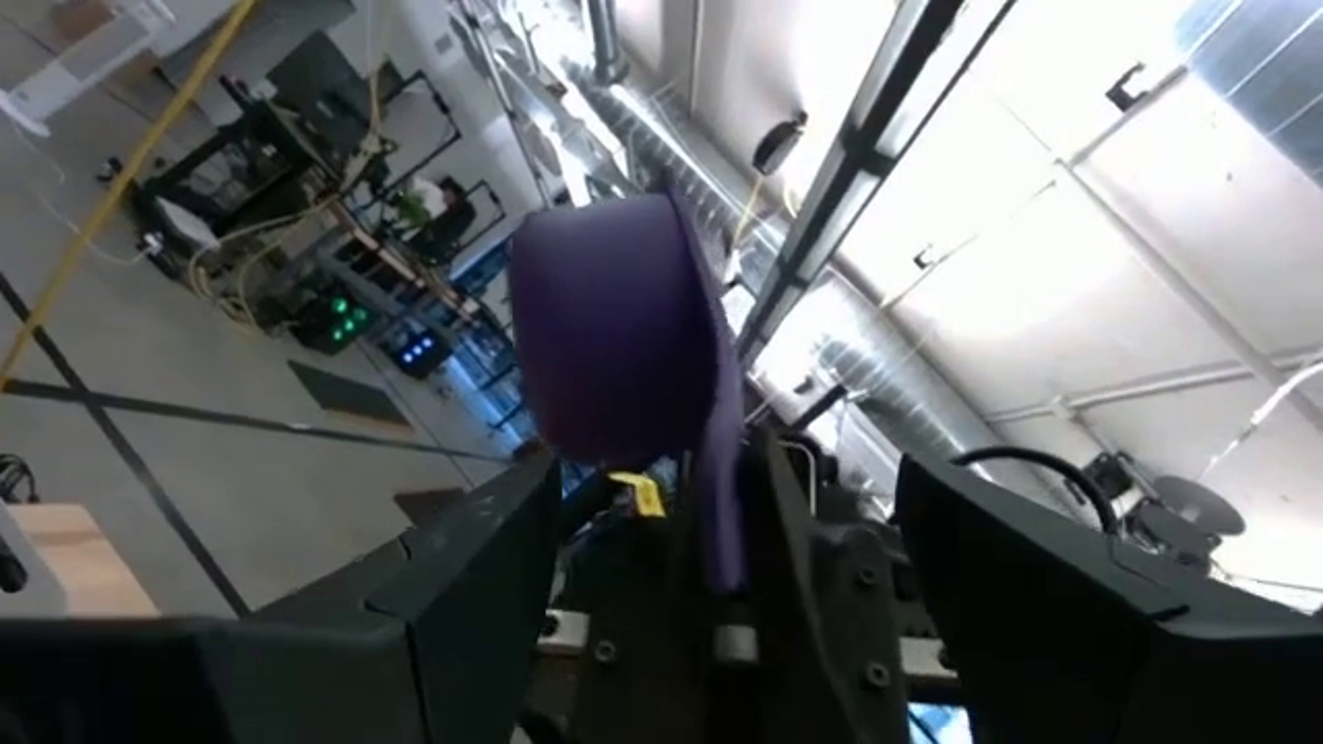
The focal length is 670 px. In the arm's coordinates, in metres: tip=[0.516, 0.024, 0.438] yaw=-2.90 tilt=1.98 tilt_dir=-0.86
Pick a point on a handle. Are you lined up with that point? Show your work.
Handle: pixel (720, 486)
Going straight down, the gripper lands at: (728, 495)
Error right in the picture ≈ -0.002 m
Error up in the picture ≈ 0.004 m
Picture right, in the arm's axes = (cos(yaw), sin(yaw)) = (cos(-2.90), sin(-2.90)) = (-0.971, -0.239)
Picture up, in the arm's axes = (-sin(yaw), cos(yaw)) = (0.239, -0.971)
Move = error right × picture right + error up × picture up = -0.002 × (-0.971, -0.239) + 0.004 × (0.239, -0.971) = (0.003, -0.003) m
New position = tip + move = (0.516, 0.024) + (0.003, -0.003) = (0.519, 0.021) m
Distance to move = √(0.003² + (-0.003)²) = 0.004 m
Lined up (within 0.02 m)? 0.004 < 0.02, so yes
